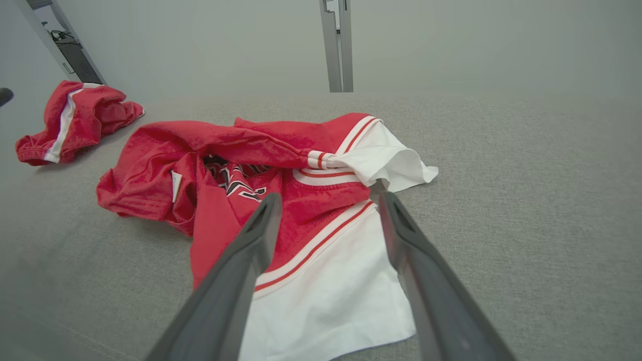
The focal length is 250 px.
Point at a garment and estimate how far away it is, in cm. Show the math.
Location: (88, 113)
Edge pixels: (53, 92), (88, 146)
Size in pixels = sqrt((88 - 53)^2 + (146 - 92)^2) = 64 px
Actual size ≈ 10.7 cm
Distance from the camera = focal length * actual size / size in pixels = 250 * 10.7 / 64 = 41.8 cm
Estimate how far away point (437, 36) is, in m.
0.623
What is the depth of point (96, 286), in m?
0.237
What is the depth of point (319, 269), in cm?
19.4
